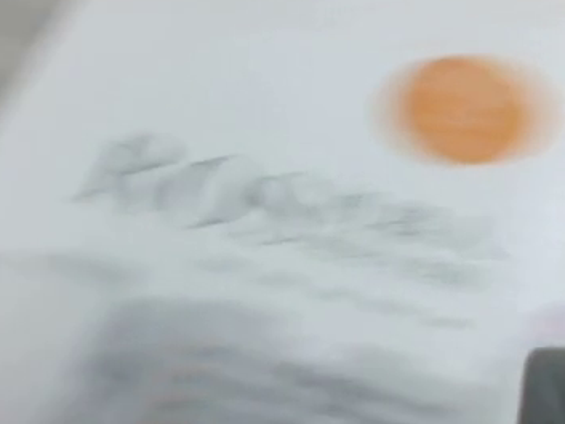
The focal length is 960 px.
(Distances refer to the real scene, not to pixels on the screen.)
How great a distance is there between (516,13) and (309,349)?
0.165 metres

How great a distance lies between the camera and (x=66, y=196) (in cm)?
30.2

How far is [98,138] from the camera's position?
0.318 meters

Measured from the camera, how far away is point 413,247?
0.296 meters

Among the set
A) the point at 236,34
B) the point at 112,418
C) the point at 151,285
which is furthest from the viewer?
the point at 236,34

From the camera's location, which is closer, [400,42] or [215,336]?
[215,336]

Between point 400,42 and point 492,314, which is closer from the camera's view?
point 492,314

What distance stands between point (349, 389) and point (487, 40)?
15.3cm

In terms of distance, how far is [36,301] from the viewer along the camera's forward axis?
0.277m

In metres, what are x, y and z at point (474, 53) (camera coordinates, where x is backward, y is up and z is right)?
(-0.351, 0.056, 0.068)

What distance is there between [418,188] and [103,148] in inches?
4.05

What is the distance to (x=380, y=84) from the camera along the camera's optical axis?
13.35 inches

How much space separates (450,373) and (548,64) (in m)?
0.133

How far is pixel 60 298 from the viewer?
0.912 feet

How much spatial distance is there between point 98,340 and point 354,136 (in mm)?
111

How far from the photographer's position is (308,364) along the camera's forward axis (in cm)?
26.9

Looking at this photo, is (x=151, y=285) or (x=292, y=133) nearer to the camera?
(x=151, y=285)

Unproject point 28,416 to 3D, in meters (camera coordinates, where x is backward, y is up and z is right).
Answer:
(-0.254, -0.055, -0.068)

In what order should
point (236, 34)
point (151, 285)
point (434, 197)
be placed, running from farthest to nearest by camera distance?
point (236, 34)
point (434, 197)
point (151, 285)

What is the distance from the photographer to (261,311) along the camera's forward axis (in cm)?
27.9

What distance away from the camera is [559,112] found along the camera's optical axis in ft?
1.099

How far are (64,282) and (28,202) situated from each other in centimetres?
3.4

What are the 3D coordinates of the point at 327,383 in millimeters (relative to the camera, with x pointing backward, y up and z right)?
(-265, -47, 12)
